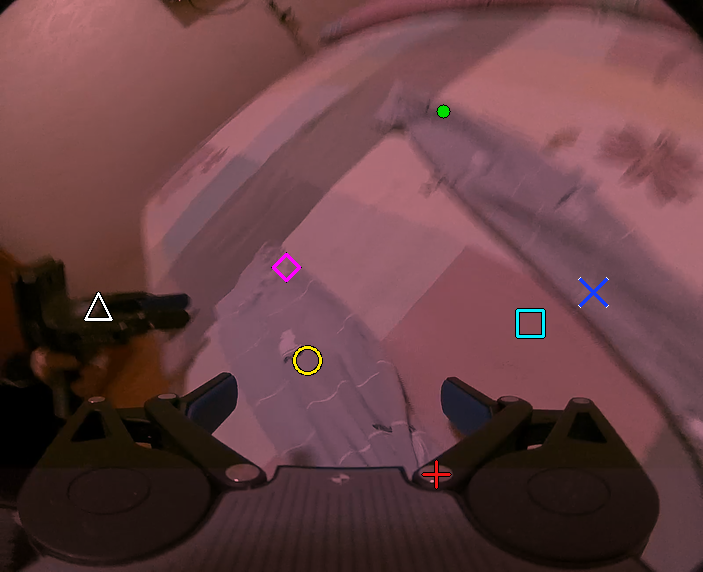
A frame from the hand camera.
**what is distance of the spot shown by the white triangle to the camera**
Around 298 mm

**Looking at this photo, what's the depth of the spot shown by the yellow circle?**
Around 233 mm

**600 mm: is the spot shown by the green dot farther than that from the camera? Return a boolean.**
False

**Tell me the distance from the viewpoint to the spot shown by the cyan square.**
Around 170 mm

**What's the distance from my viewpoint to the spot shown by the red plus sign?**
Around 55 mm

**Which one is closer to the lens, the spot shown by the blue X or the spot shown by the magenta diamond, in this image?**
The spot shown by the blue X

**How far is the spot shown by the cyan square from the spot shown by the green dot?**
Around 243 mm

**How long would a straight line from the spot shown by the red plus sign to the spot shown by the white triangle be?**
Around 383 mm

